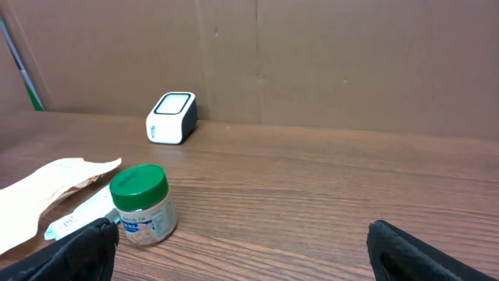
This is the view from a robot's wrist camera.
Longest side of the jar at column 141, row 195 — how long?
Answer:
9.9cm.
Does the white barcode scanner at column 172, row 118 surpass 22cm in width? Write 1 for yes and 0 for no.
Answer:
0
What's the distance from my viewpoint to the jar at column 141, row 195?
Answer:
28.8cm.
